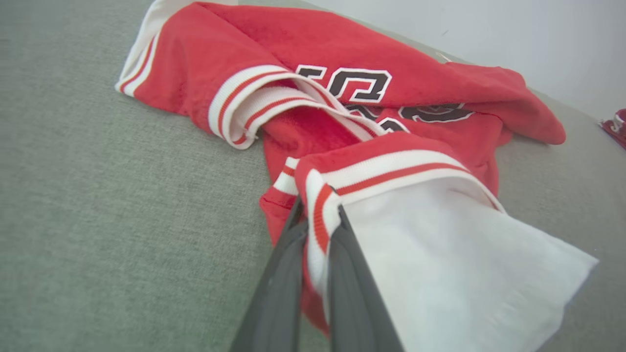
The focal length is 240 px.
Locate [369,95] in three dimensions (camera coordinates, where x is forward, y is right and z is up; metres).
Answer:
(0.173, 0.040, 0.066)

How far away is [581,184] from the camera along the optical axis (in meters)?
0.235

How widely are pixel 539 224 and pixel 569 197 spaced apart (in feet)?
0.227

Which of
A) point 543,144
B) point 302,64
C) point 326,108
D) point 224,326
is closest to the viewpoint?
point 224,326

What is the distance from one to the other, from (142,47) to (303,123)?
0.120 meters

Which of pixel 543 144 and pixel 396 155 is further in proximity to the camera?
pixel 543 144

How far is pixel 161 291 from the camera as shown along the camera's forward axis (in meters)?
0.108

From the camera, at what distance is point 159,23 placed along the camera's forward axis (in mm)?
152

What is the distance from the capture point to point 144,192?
125mm

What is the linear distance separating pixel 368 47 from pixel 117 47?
0.190 m

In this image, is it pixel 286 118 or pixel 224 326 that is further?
pixel 286 118

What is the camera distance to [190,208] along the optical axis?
128 mm

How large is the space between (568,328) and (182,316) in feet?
0.765

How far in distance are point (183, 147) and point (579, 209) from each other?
337mm

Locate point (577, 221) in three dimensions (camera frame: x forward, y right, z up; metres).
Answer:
(0.200, 0.234, -0.032)

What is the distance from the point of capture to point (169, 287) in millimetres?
110

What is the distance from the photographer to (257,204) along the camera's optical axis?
138 millimetres

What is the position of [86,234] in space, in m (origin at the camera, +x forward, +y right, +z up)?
(0.111, -0.110, -0.023)

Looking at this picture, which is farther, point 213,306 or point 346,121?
point 346,121

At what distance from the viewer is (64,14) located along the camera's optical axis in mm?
184

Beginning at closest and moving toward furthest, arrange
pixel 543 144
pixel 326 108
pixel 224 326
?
1. pixel 224 326
2. pixel 326 108
3. pixel 543 144

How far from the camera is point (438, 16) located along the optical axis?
1.647 feet

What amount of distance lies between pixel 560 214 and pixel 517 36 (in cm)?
53.6
